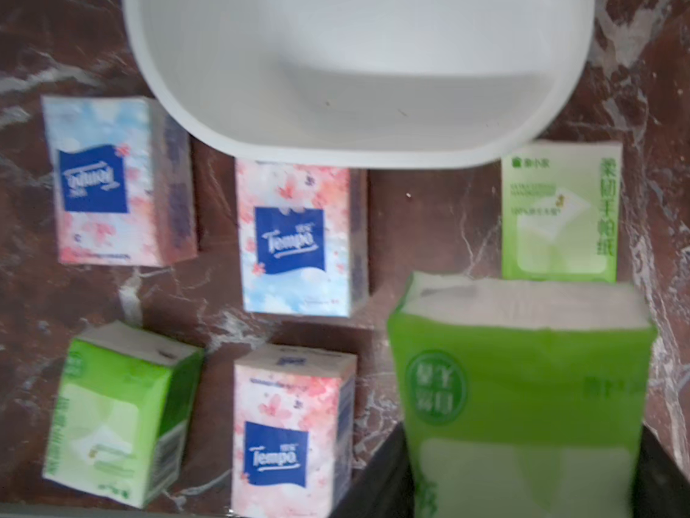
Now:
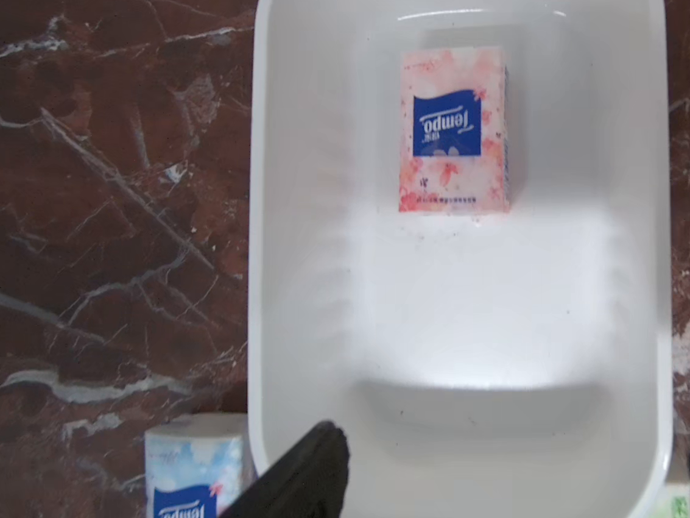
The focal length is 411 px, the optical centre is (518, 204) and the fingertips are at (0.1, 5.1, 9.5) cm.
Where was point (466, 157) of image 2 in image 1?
out of view
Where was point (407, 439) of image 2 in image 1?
[327, 121]
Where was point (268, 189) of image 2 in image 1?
out of view
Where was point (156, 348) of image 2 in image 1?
[58, 35]
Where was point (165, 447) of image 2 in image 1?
[64, 108]
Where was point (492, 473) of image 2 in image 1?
[412, 139]
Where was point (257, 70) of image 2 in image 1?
out of view
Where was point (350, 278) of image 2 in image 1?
out of view
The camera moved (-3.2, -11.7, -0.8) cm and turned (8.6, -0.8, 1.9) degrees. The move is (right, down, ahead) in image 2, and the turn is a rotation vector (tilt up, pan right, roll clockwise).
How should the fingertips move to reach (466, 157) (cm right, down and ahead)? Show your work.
Same point in image 1: out of view, so can't triangulate
Depth ≈ 19.3 cm
Right of the camera ≈ -2.4 cm
Down from the camera ≈ -2.0 cm
From the fingertips = (right, down, depth) - fingertips = (-2.4, -2.0, 19.3) - (0.1, 5.1, 9.5) = (-2.5, -7.1, 9.8) cm
Is that point where the fingertips would close? no
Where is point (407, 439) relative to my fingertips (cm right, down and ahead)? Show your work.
Same point in image 1: (327, 121)
Lens distortion: small, but non-square pixels can throw off triangulation
Depth ≈ 21.4 cm
Right of the camera ≈ -5.8 cm
Down from the camera ≈ 11.4 cm
From the fingertips = (right, down, depth) - fingertips = (-5.8, 11.4, 21.4) - (0.1, 5.1, 9.5) = (-5.9, 6.3, 11.9) cm
Is that point where the fingertips would close? no
